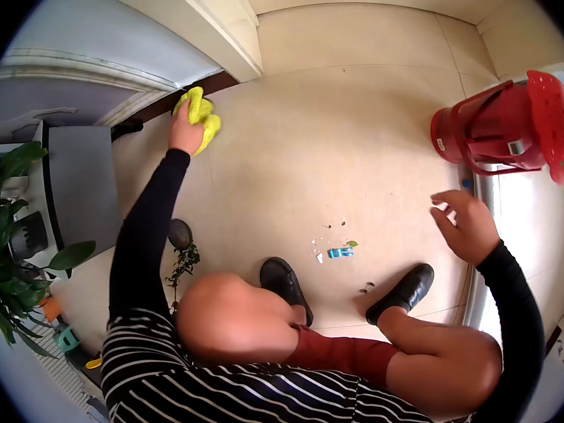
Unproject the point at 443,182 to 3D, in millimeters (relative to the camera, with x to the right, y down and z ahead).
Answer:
(452, -88, 481)

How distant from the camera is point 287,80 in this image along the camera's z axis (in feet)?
1.661

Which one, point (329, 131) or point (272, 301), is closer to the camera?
point (272, 301)

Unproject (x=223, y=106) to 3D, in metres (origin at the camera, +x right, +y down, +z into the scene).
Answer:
(-0.167, -0.299, 0.548)

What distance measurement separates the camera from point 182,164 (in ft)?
1.313

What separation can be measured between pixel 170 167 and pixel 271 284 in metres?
0.420

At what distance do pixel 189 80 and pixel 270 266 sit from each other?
562mm

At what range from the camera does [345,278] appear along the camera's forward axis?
1.941 feet

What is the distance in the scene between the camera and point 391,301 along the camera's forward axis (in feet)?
1.787

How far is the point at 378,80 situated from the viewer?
1.490 feet

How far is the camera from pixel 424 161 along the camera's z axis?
19.14 inches

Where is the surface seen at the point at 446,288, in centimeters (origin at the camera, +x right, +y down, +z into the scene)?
(57.6, 26.5, 56.2)

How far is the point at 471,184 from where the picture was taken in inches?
17.81

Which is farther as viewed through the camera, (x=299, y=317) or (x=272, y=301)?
(x=299, y=317)

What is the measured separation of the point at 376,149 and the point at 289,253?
14.72 inches

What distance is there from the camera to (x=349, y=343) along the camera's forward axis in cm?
45.3

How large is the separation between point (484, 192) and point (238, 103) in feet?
2.398

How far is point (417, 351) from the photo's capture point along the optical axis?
277 mm

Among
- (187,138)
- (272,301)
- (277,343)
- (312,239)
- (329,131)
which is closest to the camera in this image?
(277,343)

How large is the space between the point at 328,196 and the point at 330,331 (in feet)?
1.505

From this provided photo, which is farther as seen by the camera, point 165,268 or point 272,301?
point 165,268

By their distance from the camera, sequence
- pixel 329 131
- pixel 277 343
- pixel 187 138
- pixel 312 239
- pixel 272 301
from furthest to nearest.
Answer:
pixel 312 239 → pixel 329 131 → pixel 187 138 → pixel 272 301 → pixel 277 343

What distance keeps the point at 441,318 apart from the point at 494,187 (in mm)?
522
